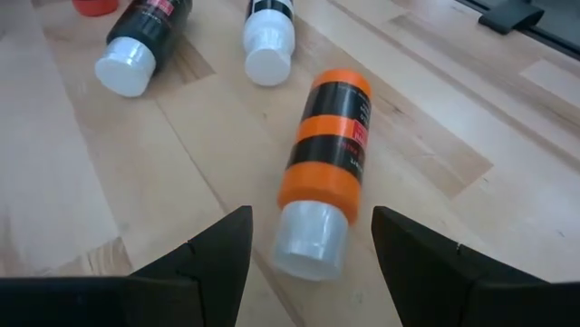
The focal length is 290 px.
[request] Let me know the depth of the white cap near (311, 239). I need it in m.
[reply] 0.102
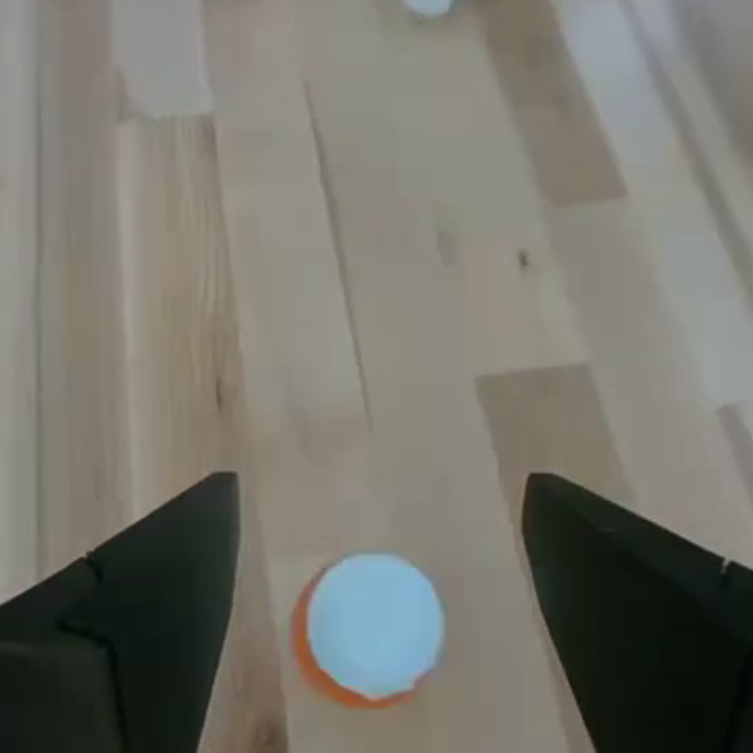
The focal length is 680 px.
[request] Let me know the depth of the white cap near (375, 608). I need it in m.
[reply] 0.132
